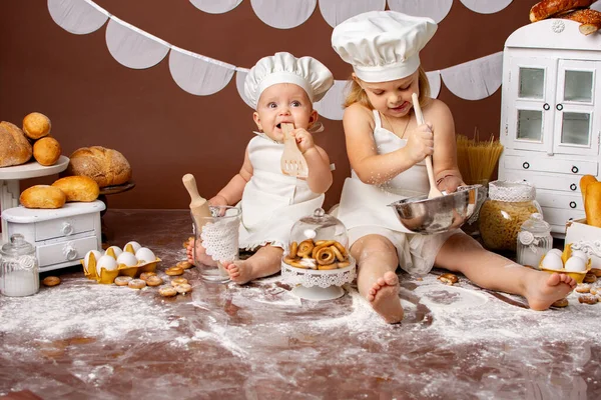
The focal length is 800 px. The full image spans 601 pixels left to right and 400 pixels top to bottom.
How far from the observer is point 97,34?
9.07 ft

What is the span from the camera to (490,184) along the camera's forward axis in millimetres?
2164

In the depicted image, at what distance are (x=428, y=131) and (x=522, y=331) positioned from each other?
48 cm

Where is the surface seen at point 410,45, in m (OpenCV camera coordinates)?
(0.26, -0.36, 1.87)

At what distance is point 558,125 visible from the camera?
2.24 metres

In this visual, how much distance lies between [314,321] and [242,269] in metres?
0.26

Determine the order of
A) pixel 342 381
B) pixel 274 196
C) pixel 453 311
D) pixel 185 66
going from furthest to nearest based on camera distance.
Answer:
pixel 185 66 → pixel 274 196 → pixel 453 311 → pixel 342 381

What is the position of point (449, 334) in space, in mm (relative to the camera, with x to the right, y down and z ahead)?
(302, 273, 1627)

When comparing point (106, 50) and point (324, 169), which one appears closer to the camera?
point (324, 169)

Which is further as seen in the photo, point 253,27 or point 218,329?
point 253,27

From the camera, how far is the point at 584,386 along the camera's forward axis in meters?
1.41

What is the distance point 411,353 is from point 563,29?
1107mm

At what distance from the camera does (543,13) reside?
2215 mm

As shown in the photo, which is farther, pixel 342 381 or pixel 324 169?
pixel 324 169

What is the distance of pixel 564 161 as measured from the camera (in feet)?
7.38

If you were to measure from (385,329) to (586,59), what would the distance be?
3.35ft

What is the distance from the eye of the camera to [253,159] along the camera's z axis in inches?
85.1

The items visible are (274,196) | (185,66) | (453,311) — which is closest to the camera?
(453,311)

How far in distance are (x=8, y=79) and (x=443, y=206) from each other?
5.80 feet

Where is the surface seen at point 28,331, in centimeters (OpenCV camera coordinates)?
(-56, 27, 164)

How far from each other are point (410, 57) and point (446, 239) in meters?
0.47

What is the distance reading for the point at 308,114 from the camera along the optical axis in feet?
6.68

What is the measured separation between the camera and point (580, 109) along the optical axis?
7.23 ft
